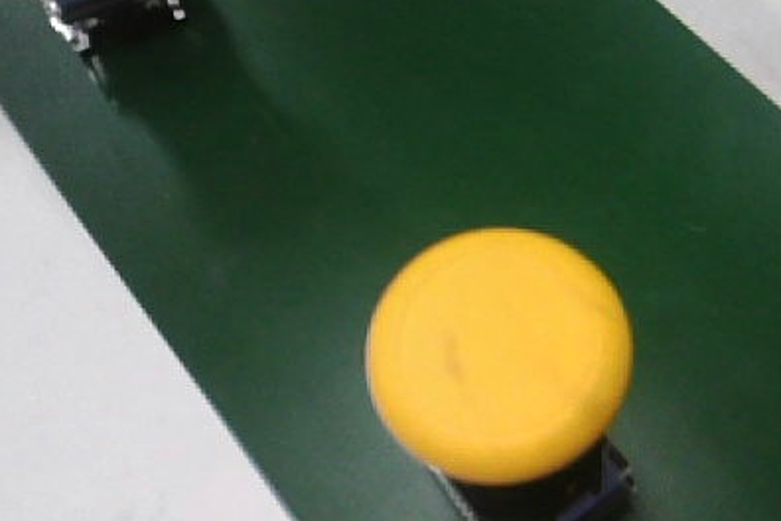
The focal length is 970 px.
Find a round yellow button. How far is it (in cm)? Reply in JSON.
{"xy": [499, 344], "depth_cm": 14.1}
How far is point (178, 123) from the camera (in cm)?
24.5
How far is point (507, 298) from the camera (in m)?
0.14
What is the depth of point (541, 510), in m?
0.18
